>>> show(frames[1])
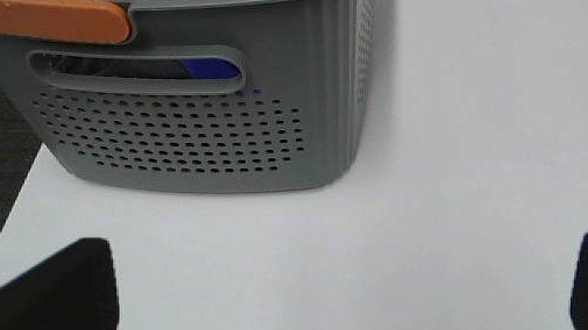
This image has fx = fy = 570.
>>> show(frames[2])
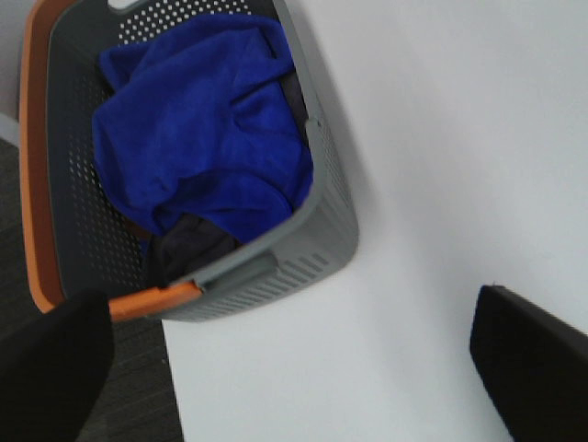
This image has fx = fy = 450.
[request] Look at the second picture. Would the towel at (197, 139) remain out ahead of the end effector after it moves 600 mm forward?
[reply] nope
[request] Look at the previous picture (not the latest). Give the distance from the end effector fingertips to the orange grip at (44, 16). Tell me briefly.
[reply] The gap from the gripper tips to the orange grip at (44, 16) is around 233 mm.
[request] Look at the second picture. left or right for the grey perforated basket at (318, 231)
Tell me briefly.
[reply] Relative to the gripper, the grey perforated basket at (318, 231) is on the right.
